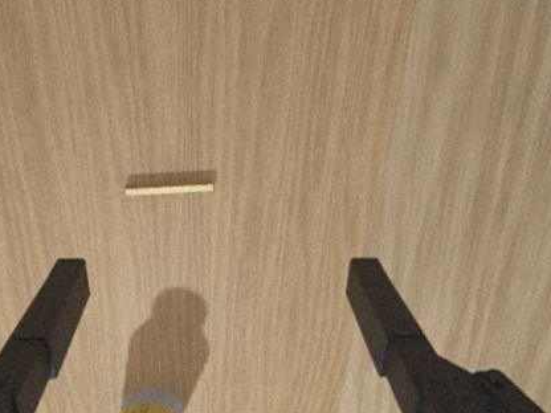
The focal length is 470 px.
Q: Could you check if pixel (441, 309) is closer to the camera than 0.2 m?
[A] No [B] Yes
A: [A]
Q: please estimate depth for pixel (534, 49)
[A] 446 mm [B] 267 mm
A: [B]
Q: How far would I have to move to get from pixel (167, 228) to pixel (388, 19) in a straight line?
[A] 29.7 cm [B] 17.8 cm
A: [B]
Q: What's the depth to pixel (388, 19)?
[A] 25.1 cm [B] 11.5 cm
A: [A]
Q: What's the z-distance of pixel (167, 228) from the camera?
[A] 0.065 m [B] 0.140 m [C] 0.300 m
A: [C]
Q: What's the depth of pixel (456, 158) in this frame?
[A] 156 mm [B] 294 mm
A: [B]
